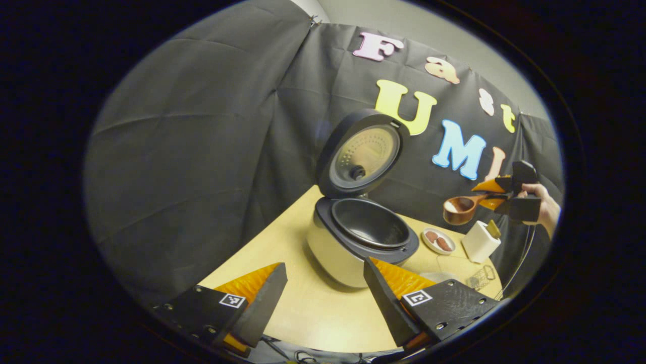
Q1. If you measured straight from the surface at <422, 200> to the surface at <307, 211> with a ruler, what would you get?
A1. 26.7 in

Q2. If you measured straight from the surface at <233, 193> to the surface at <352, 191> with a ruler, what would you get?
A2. 24.9 in

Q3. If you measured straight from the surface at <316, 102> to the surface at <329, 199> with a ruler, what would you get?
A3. 25.2 in

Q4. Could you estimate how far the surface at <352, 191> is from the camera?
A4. 17.9 in

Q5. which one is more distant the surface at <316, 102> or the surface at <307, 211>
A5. The surface at <316, 102>

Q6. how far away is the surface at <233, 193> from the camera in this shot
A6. 29.7 in

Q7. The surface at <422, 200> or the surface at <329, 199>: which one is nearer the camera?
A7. The surface at <329, 199>

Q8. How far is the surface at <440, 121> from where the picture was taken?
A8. 26.1 in

